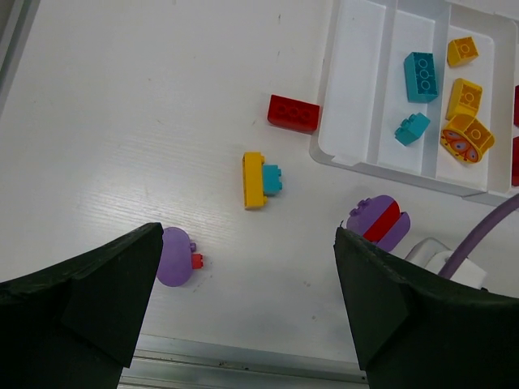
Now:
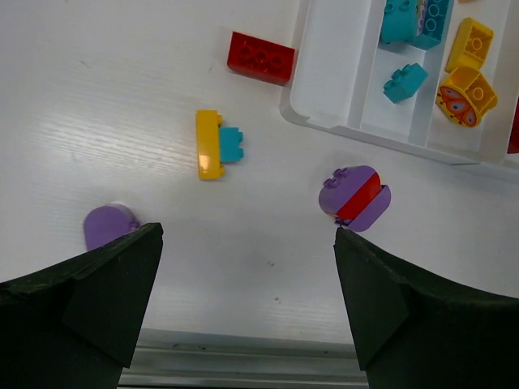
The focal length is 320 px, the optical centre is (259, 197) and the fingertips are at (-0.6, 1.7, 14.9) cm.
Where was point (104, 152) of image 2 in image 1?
[170, 187]
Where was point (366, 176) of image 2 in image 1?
[386, 204]
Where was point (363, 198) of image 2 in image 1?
[385, 223]
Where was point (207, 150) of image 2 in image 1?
[252, 184]
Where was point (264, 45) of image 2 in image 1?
[296, 104]
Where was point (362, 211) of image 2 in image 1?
[385, 235]
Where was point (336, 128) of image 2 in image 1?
[357, 165]
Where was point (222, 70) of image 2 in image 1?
[263, 123]
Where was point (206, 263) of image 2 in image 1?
[251, 283]
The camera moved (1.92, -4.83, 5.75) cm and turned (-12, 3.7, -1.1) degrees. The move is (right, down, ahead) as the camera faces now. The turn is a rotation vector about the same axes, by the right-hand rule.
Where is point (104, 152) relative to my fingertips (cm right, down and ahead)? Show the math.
In image 1: (170, 187)
Lens distortion: small
Without the rotation = (170, 187) rotated by (12, -3.7, 1.1) degrees = (145, 115)
Disparity in x = 145 − 104 = 41 px
Pixels from centre = 145 − 259 = -114 px
Depth = (focal length × move right − pixels from centre × move ahead) ÷ disparity = (320 × 1.92 − (-114) × 5.75) ÷ 41 = (614.4 − (-655.5)) ÷ 41 = 1269.9 ÷ 41 = 31.0 cm
Right of the camera ≈ -15.2 cm
Down from the camera ≈ -4.4 cm
Offset = (right, down, depth) − fingertips = (-15.2, -4.4, 31.0) − (-0.6, 1.7, 14.9) = (-14.6, -6.1, 16.1) cm
Would the fingertips close on that exact spot? no
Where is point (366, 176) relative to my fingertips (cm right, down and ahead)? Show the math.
In image 1: (386, 204)
Lens distortion: small
Without the rotation = (386, 204) rotated by (12, -3.7, 1.1) degrees = (365, 139)
Disparity in y = 139 − 176 = -37 px
Pixels from centre = 139 − 197 = -58 px
Depth = (focal length × move down − pixels from centre × move ahead) ÷ disparity = (320 × (-4.83) − (-58) × 5.75) ÷ (-37) = (-1545.6 − (-333.5)) ÷ (-37) = -1212.1 ÷ (-37) = 32.8 cm
Right of the camera = (x − centre x) × depth ÷ focal length = (366 − 259) × 32.8 ÷ 320 = 11.0 cm
Down from the camera = (y − centre y) × depth ÷ focal length = (176 − 197) × 32.8 ÷ 320 = -2.2 cm
Offset = (right, down, depth) − fingertips = (11.0, -2.2, 32.8) − (-0.6, 1.7, 14.9) = (11.6, -3.9, 17.9) cm
Would the fingertips close on that exact spot? no
